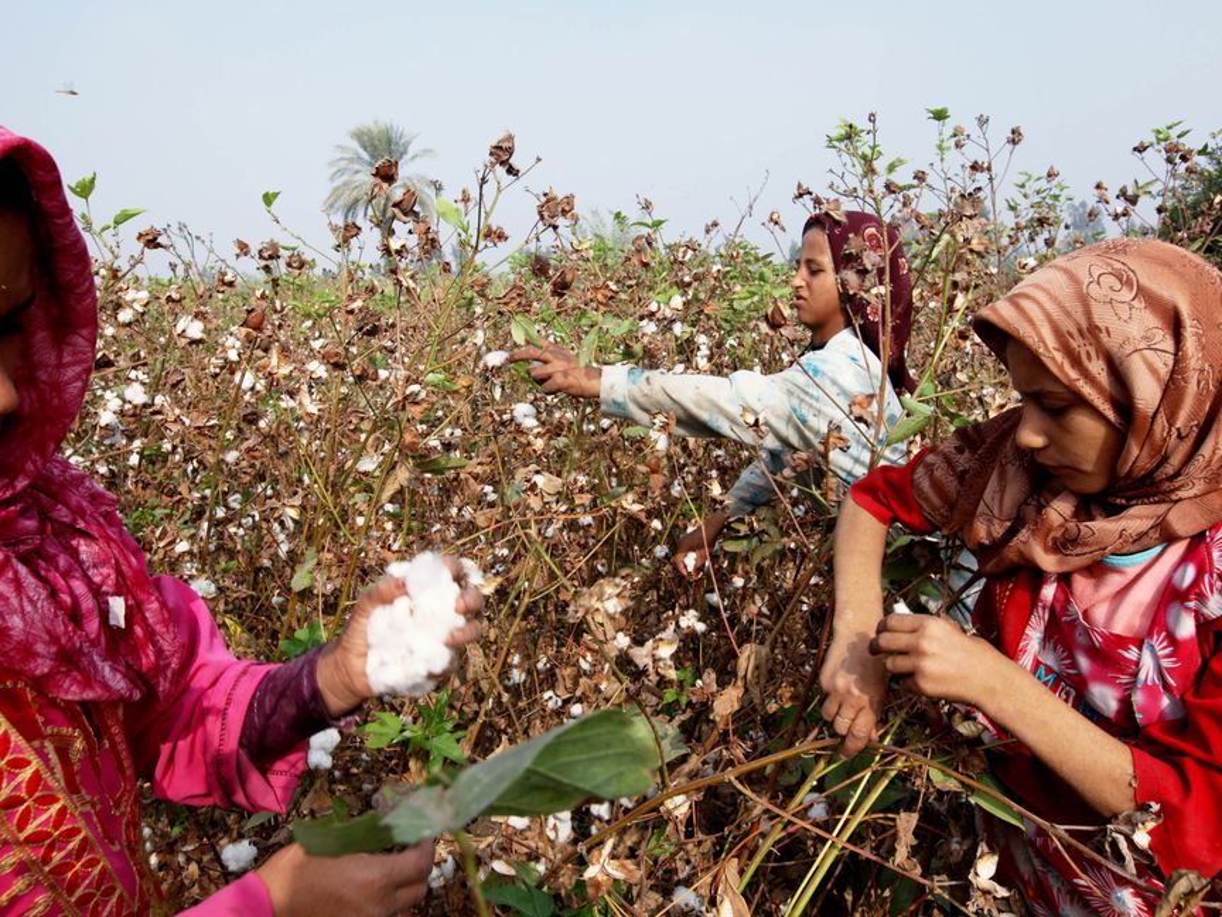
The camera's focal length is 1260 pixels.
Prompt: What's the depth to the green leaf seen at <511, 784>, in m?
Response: It's about 0.924 metres away.

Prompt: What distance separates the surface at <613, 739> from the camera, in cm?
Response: 94.4 centimetres or so.

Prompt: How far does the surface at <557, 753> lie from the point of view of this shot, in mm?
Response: The depth is 929 millimetres.

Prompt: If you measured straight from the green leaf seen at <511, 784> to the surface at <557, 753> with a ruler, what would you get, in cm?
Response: 4.1 centimetres or so.

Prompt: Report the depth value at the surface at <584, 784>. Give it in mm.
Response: It's roughly 921 millimetres from the lens.

